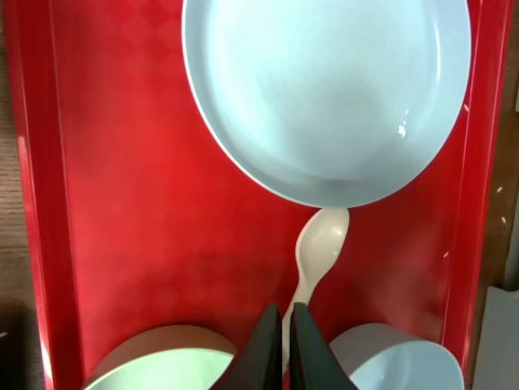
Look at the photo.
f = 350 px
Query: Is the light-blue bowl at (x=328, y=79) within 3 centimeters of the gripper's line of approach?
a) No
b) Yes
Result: a)
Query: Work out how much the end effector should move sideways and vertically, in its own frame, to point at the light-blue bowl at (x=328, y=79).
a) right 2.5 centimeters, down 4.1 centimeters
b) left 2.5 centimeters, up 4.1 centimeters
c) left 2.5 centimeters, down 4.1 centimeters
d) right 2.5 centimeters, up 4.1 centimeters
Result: d)
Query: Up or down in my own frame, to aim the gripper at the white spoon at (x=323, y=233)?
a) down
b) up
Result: a)
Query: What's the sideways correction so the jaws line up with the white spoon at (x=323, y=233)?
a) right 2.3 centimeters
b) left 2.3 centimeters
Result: a)
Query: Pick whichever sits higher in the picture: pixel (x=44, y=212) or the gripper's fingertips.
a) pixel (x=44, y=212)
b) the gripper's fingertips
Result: a)
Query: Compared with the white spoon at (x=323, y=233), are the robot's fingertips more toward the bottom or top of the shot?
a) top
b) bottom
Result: b)
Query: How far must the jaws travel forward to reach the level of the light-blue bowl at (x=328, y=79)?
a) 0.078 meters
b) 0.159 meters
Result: b)
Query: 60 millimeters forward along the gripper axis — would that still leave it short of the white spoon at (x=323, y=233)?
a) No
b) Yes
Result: b)
